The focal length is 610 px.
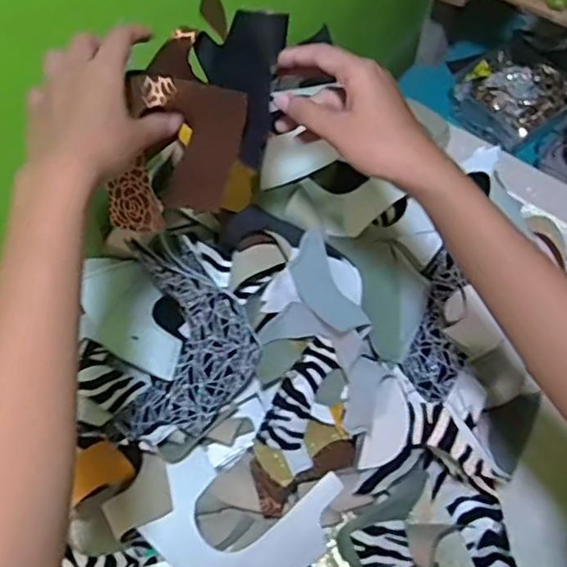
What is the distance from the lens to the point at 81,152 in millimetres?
338

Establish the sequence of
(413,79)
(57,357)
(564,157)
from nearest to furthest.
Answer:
(57,357) → (564,157) → (413,79)

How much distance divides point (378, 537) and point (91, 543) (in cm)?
30.1

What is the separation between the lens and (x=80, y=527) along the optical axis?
65.0 cm

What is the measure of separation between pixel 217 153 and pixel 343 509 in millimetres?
374

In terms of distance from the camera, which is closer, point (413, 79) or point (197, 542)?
point (197, 542)

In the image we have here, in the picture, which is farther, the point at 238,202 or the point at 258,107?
the point at 238,202

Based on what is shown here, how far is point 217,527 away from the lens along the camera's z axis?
2.081 feet

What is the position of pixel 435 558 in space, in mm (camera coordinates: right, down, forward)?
(152, 277, 639)

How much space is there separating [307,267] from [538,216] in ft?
1.201

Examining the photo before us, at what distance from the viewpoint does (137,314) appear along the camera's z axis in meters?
0.636

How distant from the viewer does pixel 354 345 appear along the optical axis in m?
0.604

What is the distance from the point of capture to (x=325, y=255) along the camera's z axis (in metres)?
0.613

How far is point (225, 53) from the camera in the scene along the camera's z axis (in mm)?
445

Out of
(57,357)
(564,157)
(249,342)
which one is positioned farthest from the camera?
(564,157)

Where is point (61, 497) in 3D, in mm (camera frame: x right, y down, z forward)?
(-101, 96, 273)

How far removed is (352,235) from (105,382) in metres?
0.294

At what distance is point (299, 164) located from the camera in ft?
2.167

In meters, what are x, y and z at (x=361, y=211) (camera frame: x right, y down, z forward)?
(0.081, -0.077, 0.646)

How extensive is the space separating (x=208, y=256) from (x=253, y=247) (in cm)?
4.7

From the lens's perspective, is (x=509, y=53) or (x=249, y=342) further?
(x=509, y=53)

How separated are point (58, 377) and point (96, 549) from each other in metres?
0.445

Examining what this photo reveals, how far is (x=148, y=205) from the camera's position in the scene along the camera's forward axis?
1.532 ft
